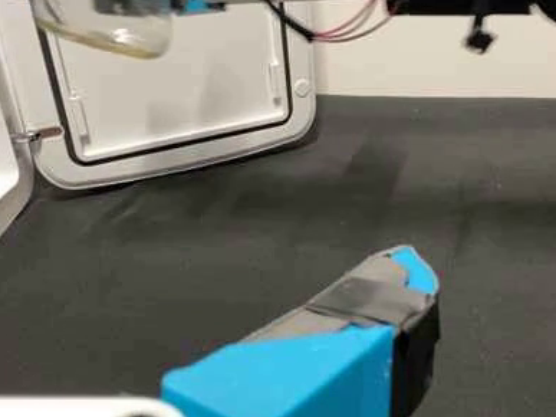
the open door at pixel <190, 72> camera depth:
59.2 centimetres
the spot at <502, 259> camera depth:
41.7 centimetres
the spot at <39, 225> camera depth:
53.6 centimetres
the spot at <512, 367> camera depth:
32.2 centimetres
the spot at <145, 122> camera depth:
59.2 centimetres
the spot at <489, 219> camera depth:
47.2 centimetres
